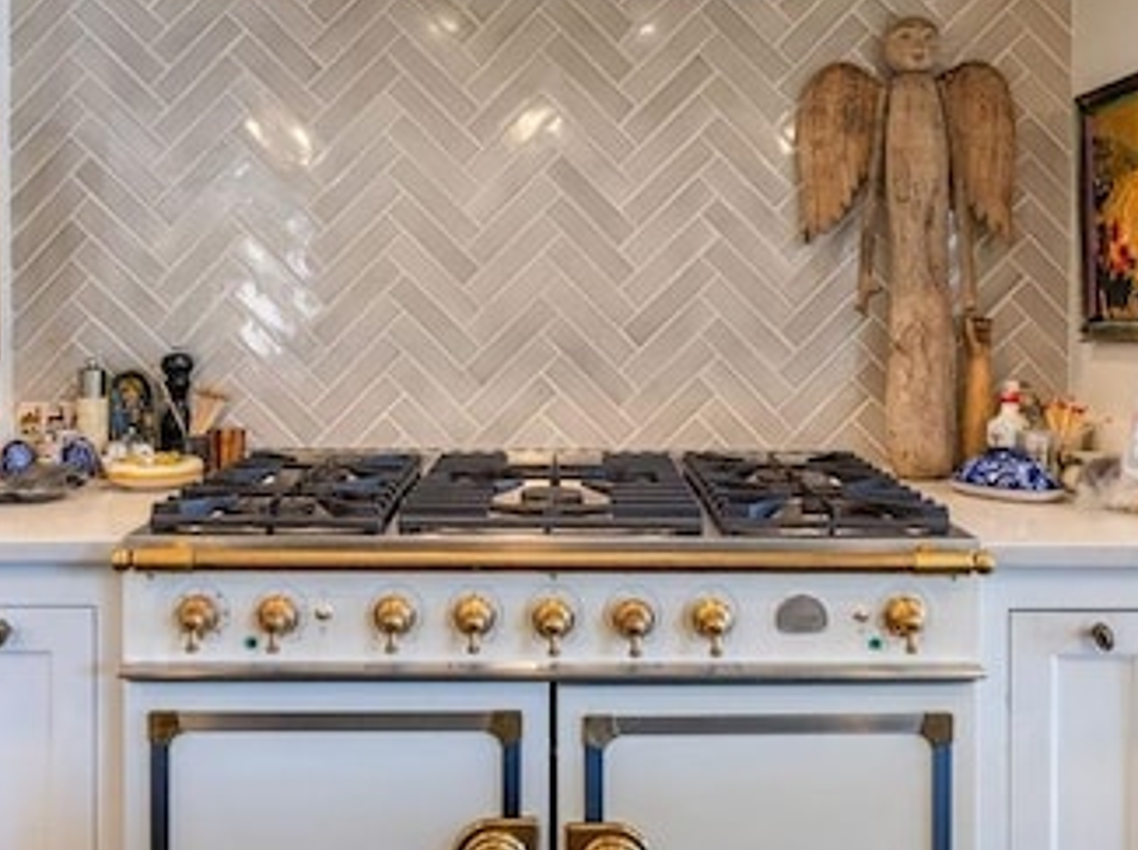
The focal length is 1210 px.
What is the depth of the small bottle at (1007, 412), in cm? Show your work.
Edges: (1020, 383), (999, 450)
Real size ≈ 13.1 cm
Size in the image = √((1020 - 999)² + (450 - 383)²) = 70 px
Distance from the camera = focal length · real size / size in the image = 1210 · 13.1 / 70 = 226.4 cm
